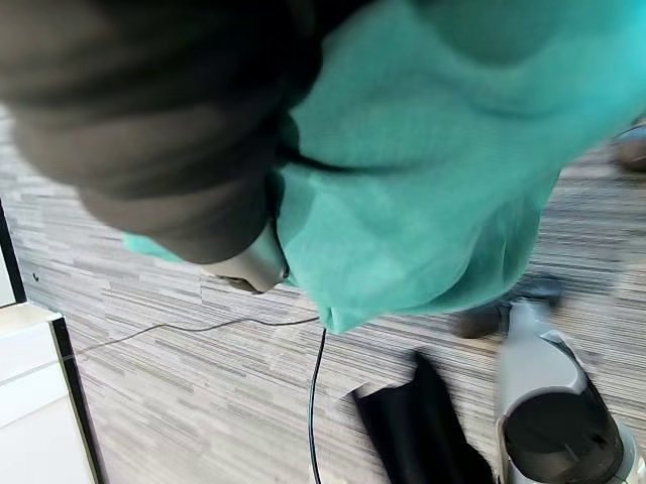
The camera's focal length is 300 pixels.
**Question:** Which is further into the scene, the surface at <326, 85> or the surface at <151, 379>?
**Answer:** the surface at <151, 379>

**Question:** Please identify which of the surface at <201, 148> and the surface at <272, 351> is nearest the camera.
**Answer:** the surface at <201, 148>

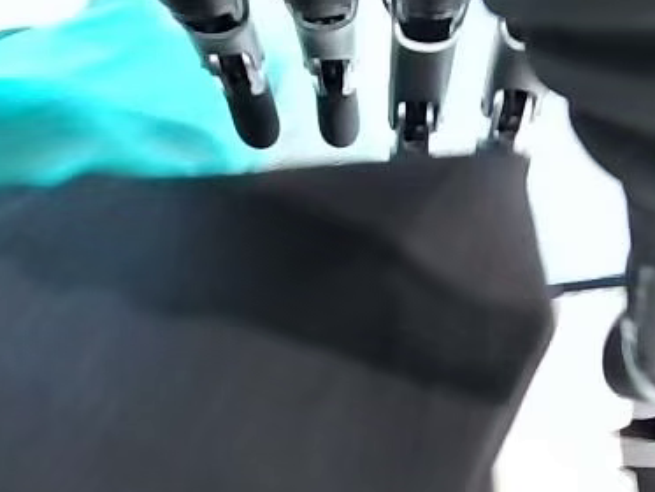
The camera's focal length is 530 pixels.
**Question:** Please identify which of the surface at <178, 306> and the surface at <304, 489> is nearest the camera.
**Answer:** the surface at <304, 489>

